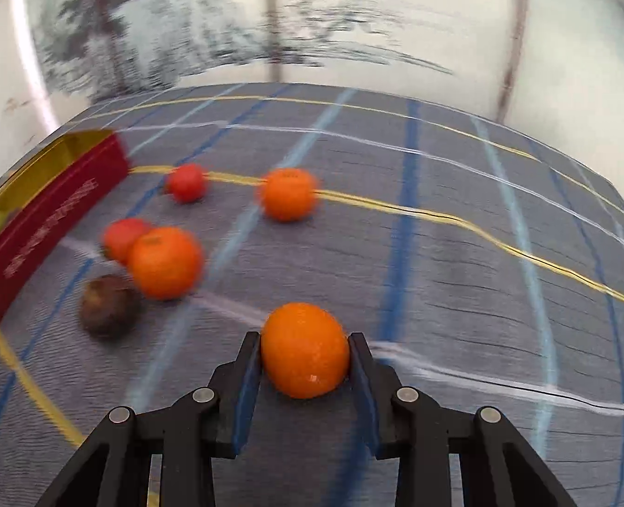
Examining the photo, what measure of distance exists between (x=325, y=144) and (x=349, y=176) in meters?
0.063

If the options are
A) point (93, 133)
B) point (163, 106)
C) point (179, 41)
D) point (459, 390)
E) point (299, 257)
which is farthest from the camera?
point (179, 41)

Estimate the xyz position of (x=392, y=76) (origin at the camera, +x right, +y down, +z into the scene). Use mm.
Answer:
(163, -359, 484)

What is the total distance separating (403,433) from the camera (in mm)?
63

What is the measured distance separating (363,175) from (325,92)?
0.257m

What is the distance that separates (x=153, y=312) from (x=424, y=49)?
598 mm

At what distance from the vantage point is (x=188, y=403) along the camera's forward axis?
0.068 meters

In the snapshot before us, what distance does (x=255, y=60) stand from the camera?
0.541m

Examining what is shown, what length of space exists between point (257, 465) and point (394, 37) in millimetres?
636

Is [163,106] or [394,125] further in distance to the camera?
[163,106]

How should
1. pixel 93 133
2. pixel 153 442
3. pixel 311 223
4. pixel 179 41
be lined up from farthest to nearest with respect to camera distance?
1. pixel 179 41
2. pixel 93 133
3. pixel 311 223
4. pixel 153 442

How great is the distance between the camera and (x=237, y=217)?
0.196 metres

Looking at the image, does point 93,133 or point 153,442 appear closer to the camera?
point 153,442

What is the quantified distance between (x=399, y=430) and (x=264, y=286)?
0.357 feet

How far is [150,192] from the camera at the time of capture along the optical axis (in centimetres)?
22.3

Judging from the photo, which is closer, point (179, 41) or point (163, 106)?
point (163, 106)

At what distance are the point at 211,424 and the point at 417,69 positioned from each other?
0.615m

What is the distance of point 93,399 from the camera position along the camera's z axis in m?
0.104

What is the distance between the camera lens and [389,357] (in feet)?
0.418

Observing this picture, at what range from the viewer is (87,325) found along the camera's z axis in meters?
0.113

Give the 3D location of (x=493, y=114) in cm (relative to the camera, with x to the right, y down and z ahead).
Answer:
(37.1, -28.9, 44.9)

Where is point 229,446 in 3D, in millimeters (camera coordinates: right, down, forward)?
(-21, 49, 59)

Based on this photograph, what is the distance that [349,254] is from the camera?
17.3 cm
